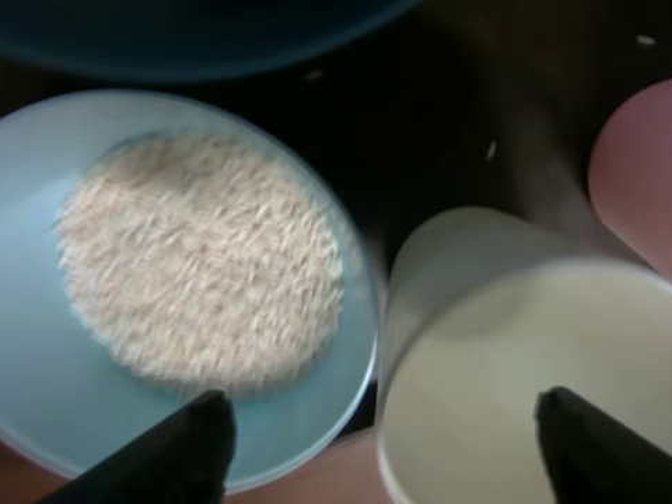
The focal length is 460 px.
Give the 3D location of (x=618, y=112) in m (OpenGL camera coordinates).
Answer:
(0.096, 0.047, -0.145)

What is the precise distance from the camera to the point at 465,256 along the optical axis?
105 mm

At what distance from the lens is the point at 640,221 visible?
12.4cm

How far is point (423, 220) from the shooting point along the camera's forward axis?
0.533ft

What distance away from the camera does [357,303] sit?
0.15 m

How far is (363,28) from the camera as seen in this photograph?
101mm

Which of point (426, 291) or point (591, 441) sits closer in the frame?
point (591, 441)

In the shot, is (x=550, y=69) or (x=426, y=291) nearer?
(x=426, y=291)

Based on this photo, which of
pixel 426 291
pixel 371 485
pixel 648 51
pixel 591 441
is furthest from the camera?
pixel 371 485

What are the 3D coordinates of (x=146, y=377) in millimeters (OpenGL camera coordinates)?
(-68, -45, -171)

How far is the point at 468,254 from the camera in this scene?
0.11 metres

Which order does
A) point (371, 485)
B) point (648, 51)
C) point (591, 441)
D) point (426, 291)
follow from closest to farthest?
point (591, 441) → point (426, 291) → point (648, 51) → point (371, 485)

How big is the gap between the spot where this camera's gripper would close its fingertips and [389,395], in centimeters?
0.7

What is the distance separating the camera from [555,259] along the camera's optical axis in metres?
0.08

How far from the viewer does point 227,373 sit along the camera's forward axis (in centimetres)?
17.1

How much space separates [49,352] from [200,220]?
0.06 metres

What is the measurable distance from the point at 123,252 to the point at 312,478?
0.418 feet

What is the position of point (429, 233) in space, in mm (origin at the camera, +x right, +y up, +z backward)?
(31, 6, -148)

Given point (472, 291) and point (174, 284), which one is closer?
point (472, 291)

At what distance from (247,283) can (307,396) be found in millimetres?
44

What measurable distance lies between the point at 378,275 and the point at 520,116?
2.93 inches

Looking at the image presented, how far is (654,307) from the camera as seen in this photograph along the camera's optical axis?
8.6 cm

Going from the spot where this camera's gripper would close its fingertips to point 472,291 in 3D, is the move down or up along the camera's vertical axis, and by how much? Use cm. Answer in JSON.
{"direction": "up", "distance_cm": 2.6}

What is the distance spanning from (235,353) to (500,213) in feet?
0.35

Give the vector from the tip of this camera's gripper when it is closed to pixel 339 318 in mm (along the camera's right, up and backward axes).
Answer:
(-7, 11, -64)

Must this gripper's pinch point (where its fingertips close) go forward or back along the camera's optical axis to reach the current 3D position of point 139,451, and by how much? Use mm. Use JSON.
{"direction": "back", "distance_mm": 23}

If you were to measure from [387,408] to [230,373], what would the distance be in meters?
0.09
